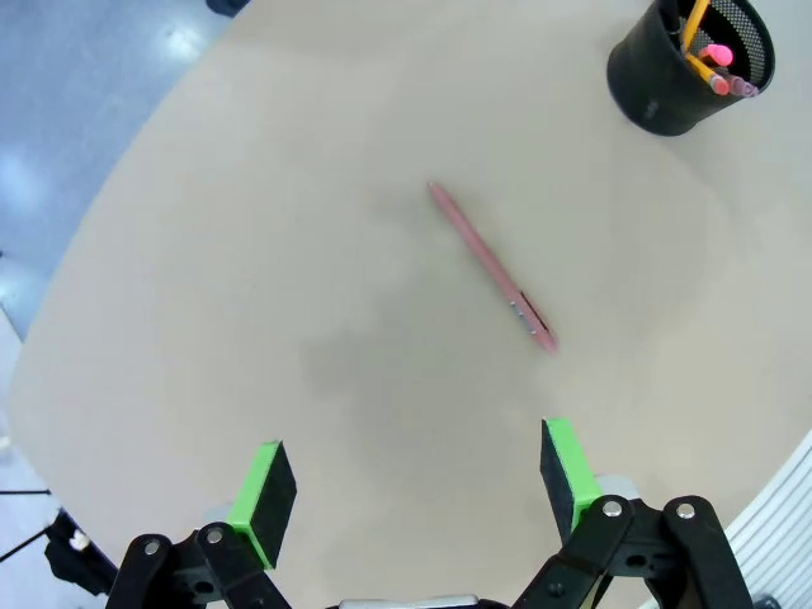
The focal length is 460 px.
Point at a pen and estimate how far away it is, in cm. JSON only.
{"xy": [494, 265], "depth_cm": 30.0}
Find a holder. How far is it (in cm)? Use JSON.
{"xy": [654, 79], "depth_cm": 22.3}
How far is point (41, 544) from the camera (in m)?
1.471
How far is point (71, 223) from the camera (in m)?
1.367
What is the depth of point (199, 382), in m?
0.336
